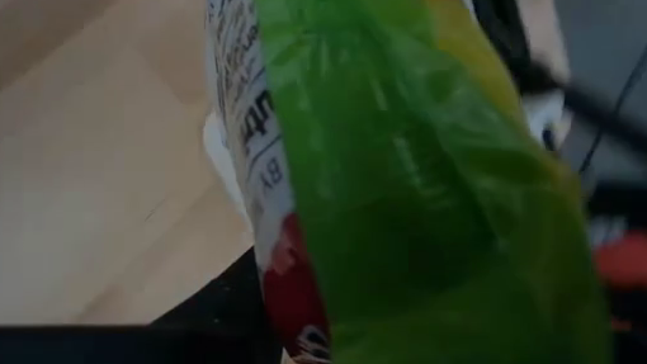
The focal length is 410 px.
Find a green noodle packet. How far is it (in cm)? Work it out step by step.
Position in the image: (409, 189)
Opposite edges: (297, 203), (542, 147)
Size in pixels = sqrt((542 - 297)^2 + (203 - 147)^2) = 251 px
Actual size ≈ 3.5 cm
Depth = focal length * actual size / size in pixels = 410 * 3.5 / 251 = 5.7 cm
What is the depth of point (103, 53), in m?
0.217
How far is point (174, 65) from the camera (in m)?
0.239
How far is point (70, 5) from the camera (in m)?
0.205
